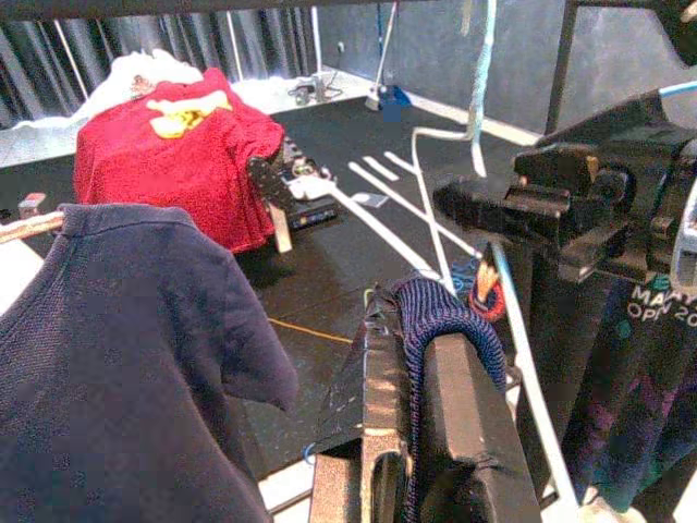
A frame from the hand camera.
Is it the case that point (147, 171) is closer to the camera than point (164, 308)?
No.
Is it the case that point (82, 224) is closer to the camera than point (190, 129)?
Yes.
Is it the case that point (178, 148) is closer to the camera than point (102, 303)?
No.
